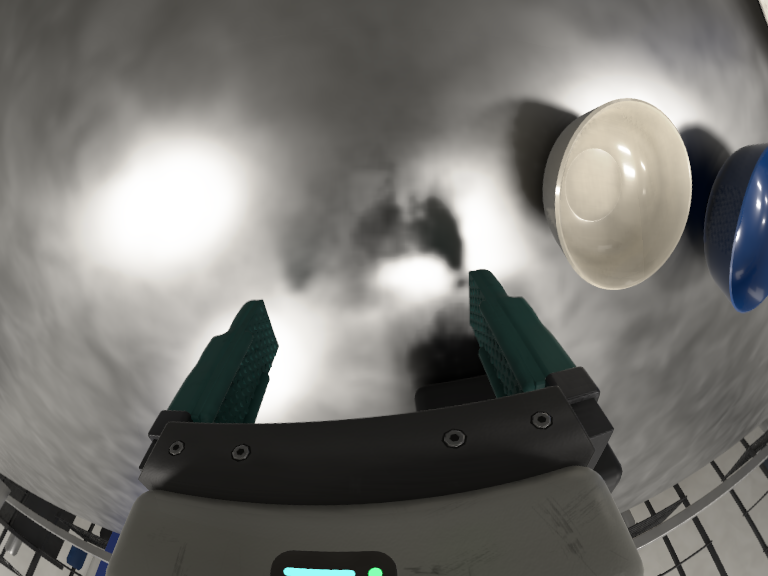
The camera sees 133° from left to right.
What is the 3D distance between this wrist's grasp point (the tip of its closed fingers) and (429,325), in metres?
0.05

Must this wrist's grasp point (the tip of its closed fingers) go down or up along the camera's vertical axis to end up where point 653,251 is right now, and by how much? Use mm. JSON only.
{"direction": "up", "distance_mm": 30}

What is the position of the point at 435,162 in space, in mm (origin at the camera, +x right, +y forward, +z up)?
(24, 146, 59)

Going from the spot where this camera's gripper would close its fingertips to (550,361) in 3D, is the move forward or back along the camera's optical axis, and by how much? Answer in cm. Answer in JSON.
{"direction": "back", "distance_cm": 7.0}

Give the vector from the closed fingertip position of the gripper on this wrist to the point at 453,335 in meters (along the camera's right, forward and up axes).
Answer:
(0.048, 0.036, -0.017)

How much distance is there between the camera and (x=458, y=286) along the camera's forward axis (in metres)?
0.17

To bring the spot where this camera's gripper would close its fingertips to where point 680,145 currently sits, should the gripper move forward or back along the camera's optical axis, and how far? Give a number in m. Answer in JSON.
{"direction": "back", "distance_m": 0.051}

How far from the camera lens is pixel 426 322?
0.18 m

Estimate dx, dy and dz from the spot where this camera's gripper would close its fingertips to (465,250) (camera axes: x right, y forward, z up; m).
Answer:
(0.050, 0.013, 0.030)

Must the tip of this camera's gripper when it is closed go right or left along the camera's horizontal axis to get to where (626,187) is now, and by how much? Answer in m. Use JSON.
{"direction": "right", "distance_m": 0.141}

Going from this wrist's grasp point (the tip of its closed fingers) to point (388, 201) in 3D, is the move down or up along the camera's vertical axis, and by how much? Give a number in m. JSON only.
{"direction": "up", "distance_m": 0.052}

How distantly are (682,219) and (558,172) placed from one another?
3.43 inches

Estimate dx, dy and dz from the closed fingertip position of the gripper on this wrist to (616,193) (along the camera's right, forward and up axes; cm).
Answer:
(13.5, -0.8, 6.3)

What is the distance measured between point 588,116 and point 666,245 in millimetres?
86

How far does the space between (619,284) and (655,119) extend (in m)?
0.08

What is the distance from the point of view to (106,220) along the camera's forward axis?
149 millimetres

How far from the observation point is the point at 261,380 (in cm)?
12.9

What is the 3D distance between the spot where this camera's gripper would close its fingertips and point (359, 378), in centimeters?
6.7

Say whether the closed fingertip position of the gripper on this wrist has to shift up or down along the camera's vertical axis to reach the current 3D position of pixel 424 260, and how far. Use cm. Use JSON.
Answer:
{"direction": "up", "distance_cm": 2.5}

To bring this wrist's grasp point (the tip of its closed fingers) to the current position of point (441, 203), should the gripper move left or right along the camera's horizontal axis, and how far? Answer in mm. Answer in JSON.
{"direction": "right", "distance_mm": 35}
